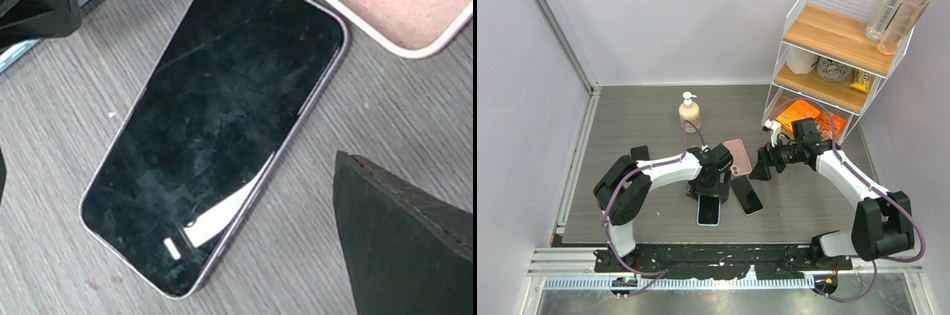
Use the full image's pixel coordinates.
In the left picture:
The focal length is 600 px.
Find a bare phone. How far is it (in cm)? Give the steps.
Pixel: (215, 124)
Opposite edges: (141, 92), (274, 168)
Size in pixels = √((274 - 141)² + (168 - 92)²) = 153 px
True size ≈ 7.2 cm
Depth = focal length × true size / size in pixels = 600 × 7.2 / 153 = 28.2 cm
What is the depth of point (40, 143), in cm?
32.1
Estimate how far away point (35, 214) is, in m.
0.323
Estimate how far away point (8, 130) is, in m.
0.331
